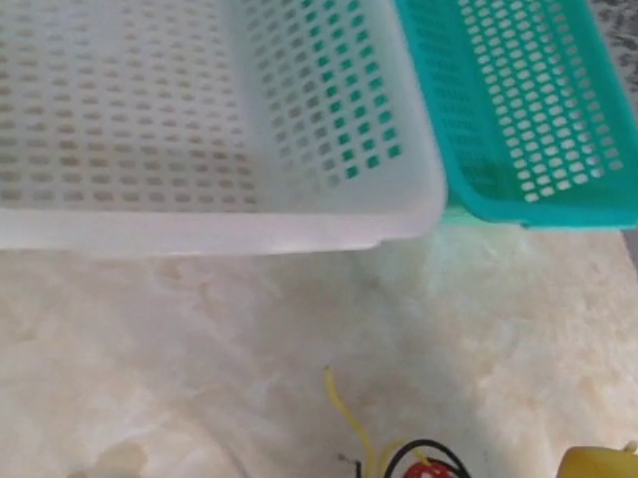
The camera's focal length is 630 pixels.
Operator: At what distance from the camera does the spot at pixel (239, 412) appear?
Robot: About 33.3cm
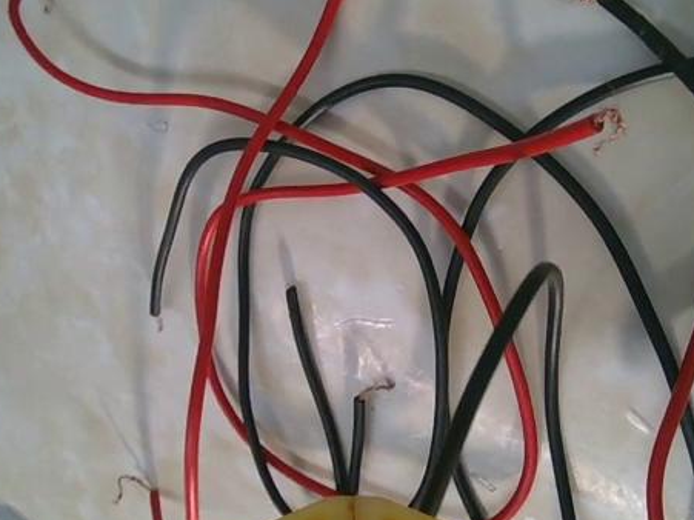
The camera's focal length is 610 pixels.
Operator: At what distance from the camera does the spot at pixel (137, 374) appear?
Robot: About 20.2cm
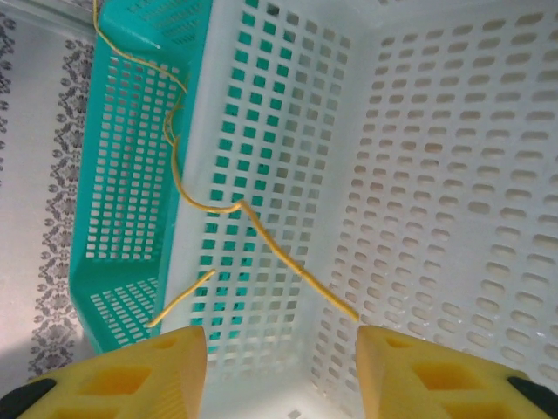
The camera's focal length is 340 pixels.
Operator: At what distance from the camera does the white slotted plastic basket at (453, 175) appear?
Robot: About 18.9cm
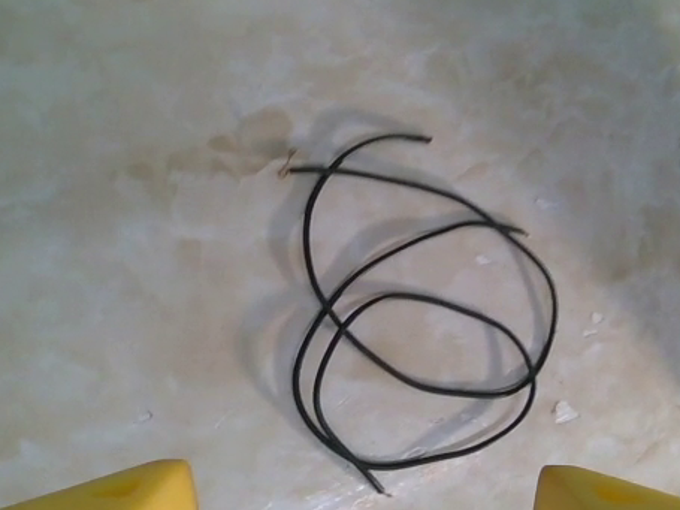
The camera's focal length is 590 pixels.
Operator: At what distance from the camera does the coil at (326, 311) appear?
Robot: About 27.2cm
